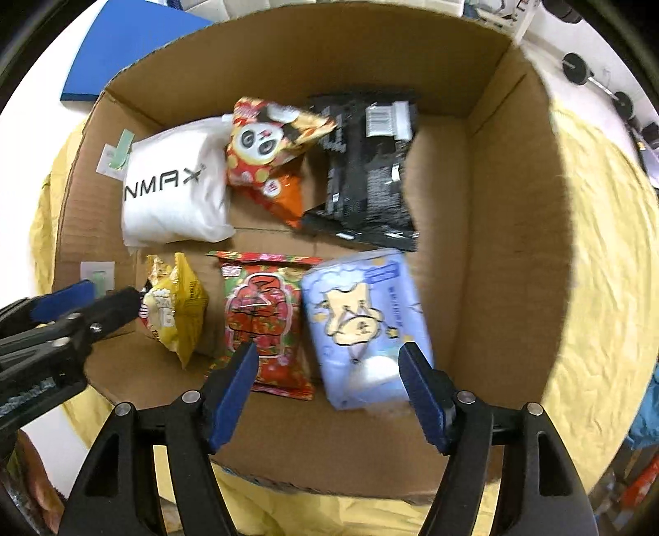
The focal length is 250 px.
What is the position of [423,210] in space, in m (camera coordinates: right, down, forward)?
(0.071, -0.049, 0.172)

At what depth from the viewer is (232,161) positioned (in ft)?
0.484

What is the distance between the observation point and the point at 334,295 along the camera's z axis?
0.154 m

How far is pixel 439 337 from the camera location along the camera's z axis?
0.173 m

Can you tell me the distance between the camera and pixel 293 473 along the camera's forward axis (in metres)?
0.091

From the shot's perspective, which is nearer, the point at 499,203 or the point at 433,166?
the point at 499,203

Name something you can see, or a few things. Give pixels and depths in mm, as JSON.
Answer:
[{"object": "red printed packet", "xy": [264, 322], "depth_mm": 163}, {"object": "pale-blue rectangular cartoon-print packet", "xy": [367, 326], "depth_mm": 153}, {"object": "open brown cardboard box", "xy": [507, 231], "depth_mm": 118}]

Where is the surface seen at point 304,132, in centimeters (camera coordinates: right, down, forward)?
(-1.3, -8.7, 13.5)

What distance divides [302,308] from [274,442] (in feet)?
0.298

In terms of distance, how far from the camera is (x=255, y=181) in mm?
149

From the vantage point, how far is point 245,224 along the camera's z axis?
0.194 metres

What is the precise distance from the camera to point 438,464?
0.096 metres

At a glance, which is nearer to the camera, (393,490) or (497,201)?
(393,490)

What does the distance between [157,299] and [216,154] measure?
0.382 ft

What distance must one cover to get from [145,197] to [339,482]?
21.4 cm

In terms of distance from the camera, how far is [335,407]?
5.98 inches

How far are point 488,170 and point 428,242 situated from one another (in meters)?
0.071

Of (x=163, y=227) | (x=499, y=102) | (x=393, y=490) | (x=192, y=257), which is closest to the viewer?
(x=393, y=490)
